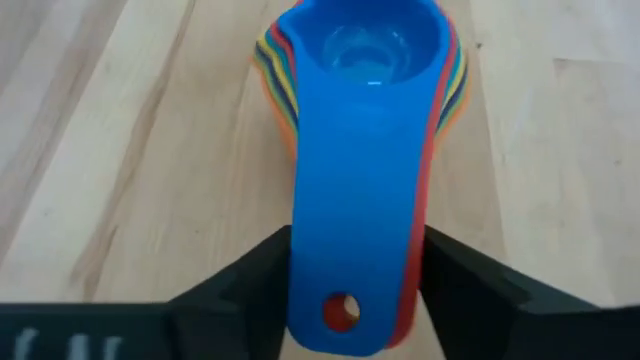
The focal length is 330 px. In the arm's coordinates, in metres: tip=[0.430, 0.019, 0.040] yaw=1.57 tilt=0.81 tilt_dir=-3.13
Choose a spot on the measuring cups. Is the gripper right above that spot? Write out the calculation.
Measuring cups: at (362, 150)
Where the gripper would land: (352, 237)
Error right in the picture ≈ 0.001 m
Error up in the picture ≈ 0.014 m
Picture right, in the arm's axes = (cos(yaw), sin(yaw)) = (cos(1.57), sin(1.57)) = (0.001, 1.000)
Picture up, in the arm's axes = (-sin(yaw), cos(yaw)) = (-1.000, 0.001)
Move = error right × picture right + error up × picture up = 0.001 × (0.001, 1.000) + 0.014 × (-1.000, 0.001) = (-0.014, 0.001) m
Target = tip + move = (0.430, 0.019) + (-0.014, 0.001) = (0.416, 0.020) m
Distance to move = √((-0.014)² + 0.001²) = 0.014 m
Lined up (within 0.02 m)? 0.014 < 0.02, so yes
